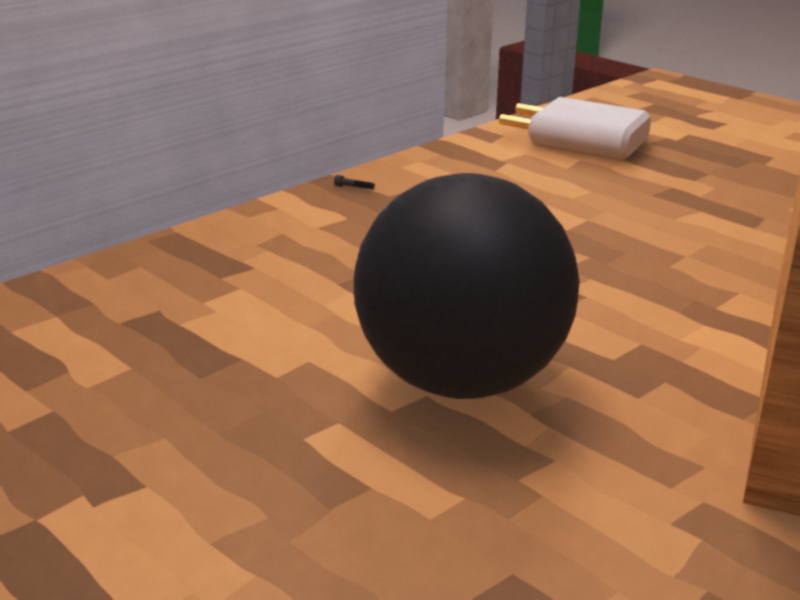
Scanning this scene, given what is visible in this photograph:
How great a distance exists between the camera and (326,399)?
28.9 centimetres

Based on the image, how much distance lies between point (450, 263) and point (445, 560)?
2.74 inches

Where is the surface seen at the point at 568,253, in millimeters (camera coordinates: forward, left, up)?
(270, -43, 12)

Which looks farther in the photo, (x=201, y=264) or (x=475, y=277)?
(x=201, y=264)

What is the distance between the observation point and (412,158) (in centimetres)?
45.7

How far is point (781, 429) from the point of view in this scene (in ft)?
0.784

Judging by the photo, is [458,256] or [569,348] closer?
[458,256]

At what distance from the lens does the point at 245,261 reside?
0.365 meters

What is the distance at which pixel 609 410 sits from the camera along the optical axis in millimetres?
285

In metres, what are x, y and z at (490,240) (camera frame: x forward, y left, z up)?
(0.255, -0.022, 0.014)

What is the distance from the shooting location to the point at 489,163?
45.2cm

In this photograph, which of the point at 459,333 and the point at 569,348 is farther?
the point at 569,348

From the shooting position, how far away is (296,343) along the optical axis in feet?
1.035

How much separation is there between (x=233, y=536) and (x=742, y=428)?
0.136 m

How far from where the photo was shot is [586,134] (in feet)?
1.491

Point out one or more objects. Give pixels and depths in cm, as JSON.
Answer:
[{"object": "ball", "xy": [466, 286], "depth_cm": 25.3}]

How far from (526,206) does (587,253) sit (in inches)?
4.47

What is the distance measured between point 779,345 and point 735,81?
2.931m
